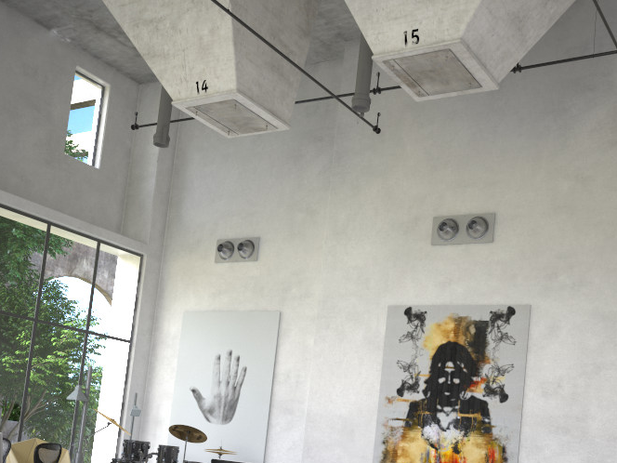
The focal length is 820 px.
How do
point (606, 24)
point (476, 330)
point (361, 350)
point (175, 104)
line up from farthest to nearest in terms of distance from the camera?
point (361, 350)
point (476, 330)
point (175, 104)
point (606, 24)

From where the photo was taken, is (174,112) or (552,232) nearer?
(552,232)

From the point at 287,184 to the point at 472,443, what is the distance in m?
6.21

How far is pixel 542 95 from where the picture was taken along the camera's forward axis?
499 inches

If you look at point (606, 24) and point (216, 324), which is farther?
point (216, 324)

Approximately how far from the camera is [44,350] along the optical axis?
3296cm

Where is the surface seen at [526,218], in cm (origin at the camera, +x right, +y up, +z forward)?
(324, 18, 1223)

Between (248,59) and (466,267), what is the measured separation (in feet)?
14.5

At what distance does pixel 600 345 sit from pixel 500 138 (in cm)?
362

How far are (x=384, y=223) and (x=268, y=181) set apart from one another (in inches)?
122

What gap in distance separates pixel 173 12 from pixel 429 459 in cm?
719

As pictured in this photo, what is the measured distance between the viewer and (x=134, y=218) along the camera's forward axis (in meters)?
16.9

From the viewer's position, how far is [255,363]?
582 inches

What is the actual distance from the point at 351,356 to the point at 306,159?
407cm

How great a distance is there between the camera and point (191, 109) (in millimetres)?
11441

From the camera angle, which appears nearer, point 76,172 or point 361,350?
point 361,350

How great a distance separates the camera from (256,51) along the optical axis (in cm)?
1120

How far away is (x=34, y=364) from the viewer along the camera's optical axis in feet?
106

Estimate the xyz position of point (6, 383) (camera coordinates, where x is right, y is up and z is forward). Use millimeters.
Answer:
(-11307, -5654, 30381)

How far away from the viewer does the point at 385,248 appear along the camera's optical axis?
13.4 meters

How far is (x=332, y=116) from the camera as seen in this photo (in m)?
15.4

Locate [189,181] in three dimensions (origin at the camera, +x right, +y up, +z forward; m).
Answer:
(-2.40, 0.97, 16.99)

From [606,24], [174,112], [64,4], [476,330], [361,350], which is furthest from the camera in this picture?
[174,112]
